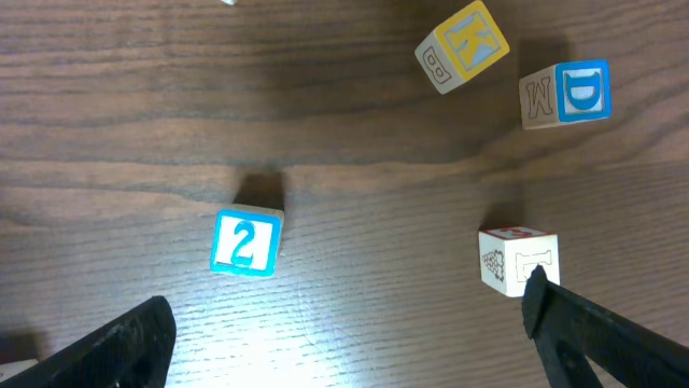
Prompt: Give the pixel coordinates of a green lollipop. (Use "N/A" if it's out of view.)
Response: N/A

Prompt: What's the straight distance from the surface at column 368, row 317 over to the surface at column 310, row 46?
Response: Looks like 156 millimetres.

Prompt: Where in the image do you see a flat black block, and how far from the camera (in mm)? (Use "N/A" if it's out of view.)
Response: N/A

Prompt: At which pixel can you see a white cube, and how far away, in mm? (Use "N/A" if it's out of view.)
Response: column 518, row 259, 179 millimetres

